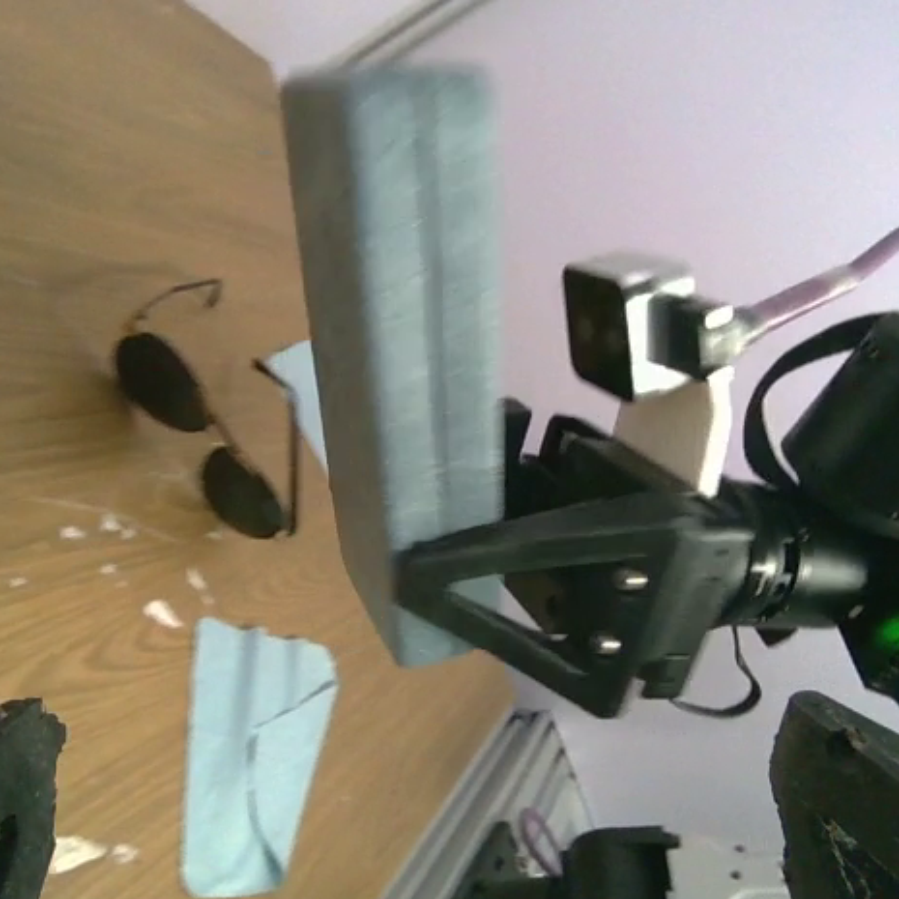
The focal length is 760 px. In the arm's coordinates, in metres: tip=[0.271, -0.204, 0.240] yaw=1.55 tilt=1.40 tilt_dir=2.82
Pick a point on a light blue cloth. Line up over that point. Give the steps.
Light blue cloth: at (263, 687)
Where the gripper would land: left of the picture
Gap right in the picture ~ 0.212 m
Gap up in the picture ~ 0.173 m
Picture right, in the arm's axes = (cos(yaw), sin(yaw)) = (cos(1.55), sin(1.55)) = (0.021, 1.000)
Picture up, in the arm's axes = (-sin(yaw), cos(yaw)) = (-1.000, 0.021)
Move = gap right * picture right + gap up * picture up = 0.212 * (0.021, 1.000) + 0.173 * (-1.000, 0.021) = (-0.169, 0.216) m
Target = tip + move = (0.271, -0.204) + (-0.169, 0.216) = (0.102, 0.012) m
Distance to move = sqrt((-0.169)**2 + 0.216**2) = 0.274 m
Lined up already (within 0.02 m)? 0.274 >= 0.02, so no
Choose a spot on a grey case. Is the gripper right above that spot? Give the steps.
Grey case: at (393, 153)
Where the gripper would land: left of the picture
Gap right in the picture ~ -0.024 m, ignoring height (the point only appears right of the landing spot because of the viewpoint)
Gap up in the picture ~ 0.112 m
Picture right, in the arm's axes = (cos(yaw), sin(yaw)) = (cos(1.55), sin(1.55)) = (0.021, 1.000)
Picture up, in the arm's axes = (-sin(yaw), cos(yaw)) = (-1.000, 0.021)
Move = gap right * picture right + gap up * picture up = -0.024 * (0.021, 1.000) + 0.112 * (-1.000, 0.021) = (-0.113, -0.022) m
Target = tip + move = (0.271, -0.204) + (-0.113, -0.022) = (0.158, -0.226) m
Distance to move = sqrt((-0.113)**2 + (-0.022)**2) = 0.115 m
Lined up (within 0.02 m)? 0.115 >= 0.02, so no
